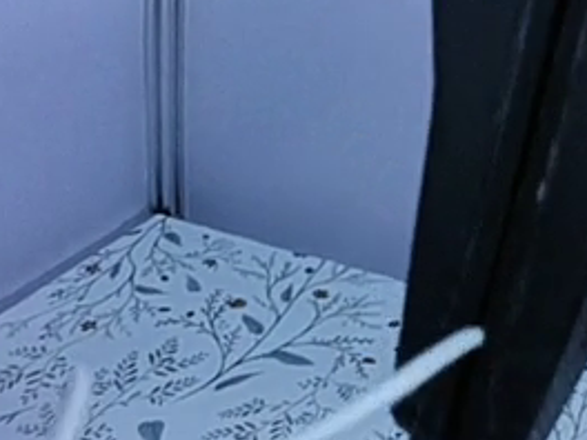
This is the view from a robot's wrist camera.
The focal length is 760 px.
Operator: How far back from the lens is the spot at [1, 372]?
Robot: 54.2 cm
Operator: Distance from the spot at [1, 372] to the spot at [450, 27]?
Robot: 54.8 cm
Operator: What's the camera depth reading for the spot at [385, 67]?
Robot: 68.3 cm
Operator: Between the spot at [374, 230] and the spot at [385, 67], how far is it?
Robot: 16.4 cm
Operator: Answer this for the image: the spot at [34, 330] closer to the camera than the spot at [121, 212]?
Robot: yes
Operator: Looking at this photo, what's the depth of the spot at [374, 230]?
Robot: 74.8 cm
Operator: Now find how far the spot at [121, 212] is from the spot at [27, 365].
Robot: 27.7 cm
